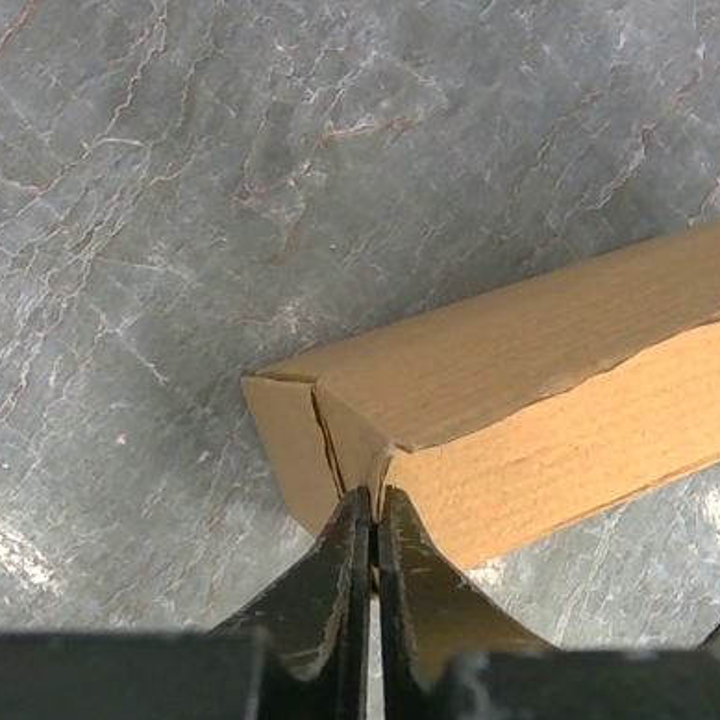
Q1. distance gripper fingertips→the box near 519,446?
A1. 38 mm

